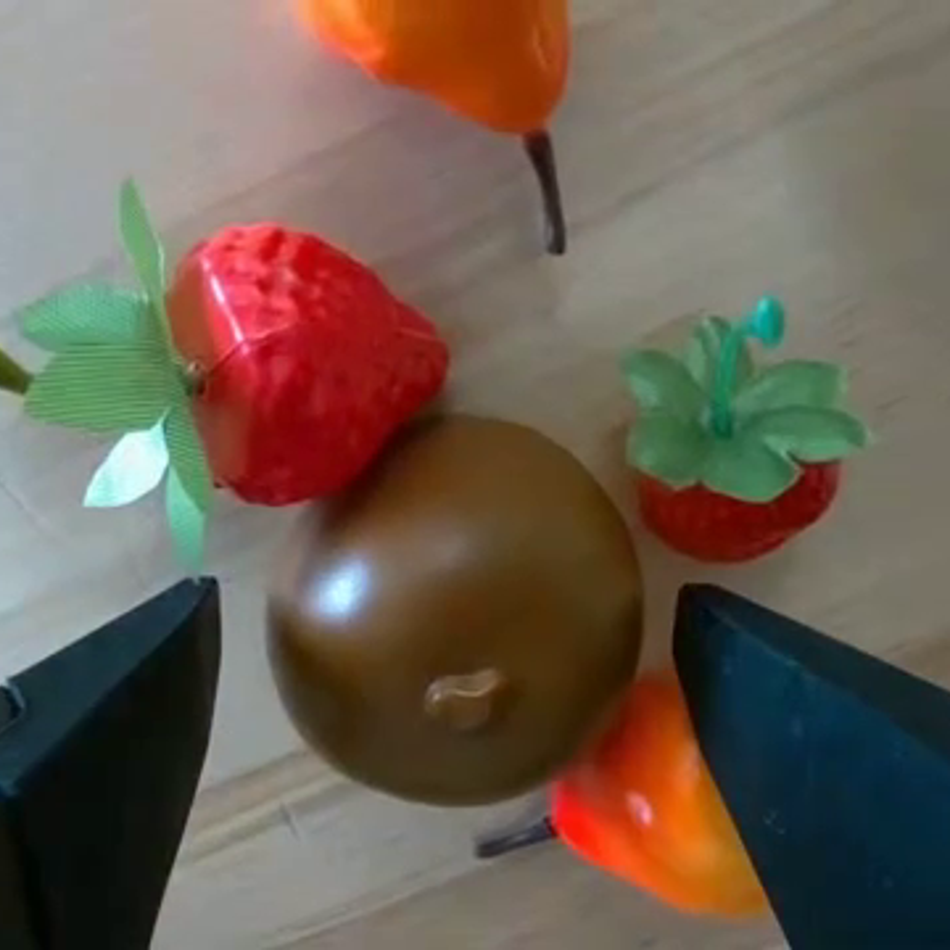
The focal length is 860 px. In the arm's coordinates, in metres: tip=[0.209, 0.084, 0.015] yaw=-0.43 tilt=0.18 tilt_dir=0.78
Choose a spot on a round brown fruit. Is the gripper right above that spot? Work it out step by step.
Round brown fruit: at (455, 608)
Spot straight below the gripper: (445, 630)
Offset right in the image ~ -0.002 m
Offset up in the image ~ 0.008 m
Image right, in the arm's axes = (cos(yaw), sin(yaw)) = (cos(-0.43), sin(-0.43)) = (0.909, -0.417)
Image up, in the arm's axes = (-sin(yaw), cos(yaw)) = (0.417, 0.909)
Move = offset right * image right + offset up * image up = -0.002 * (0.909, -0.417) + 0.008 * (0.417, 0.909) = (0.002, 0.008) m
Target = tip + move = (0.209, 0.084) + (0.002, 0.008) = (0.211, 0.092) m
Distance to move = sqrt(0.002**2 + 0.008**2) = 0.008 m
Lined up (within 0.02 m)? 0.008 < 0.02, so yes
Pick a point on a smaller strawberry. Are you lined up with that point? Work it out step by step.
Smaller strawberry: at (732, 463)
Spot straight below the gripper: (445, 630)
Offset right in the image ~ 0.033 m
Offset up in the image ~ 0.023 m
Image right, in the arm's axes = (cos(yaw), sin(yaw)) = (cos(-0.43), sin(-0.43)) = (0.909, -0.417)
Image up, in the arm's axes = (-sin(yaw), cos(yaw)) = (0.417, 0.909)
Move = offset right * image right + offset up * image up = 0.033 * (0.909, -0.417) + 0.023 * (0.417, 0.909) = (0.040, 0.007) m
Target = tip + move = (0.209, 0.084) + (0.040, 0.007) = (0.249, 0.091) m
Distance to move = sqrt(0.040**2 + 0.007**2) = 0.041 m
Lined up (within 0.02 m)? 0.041 >= 0.02, so no
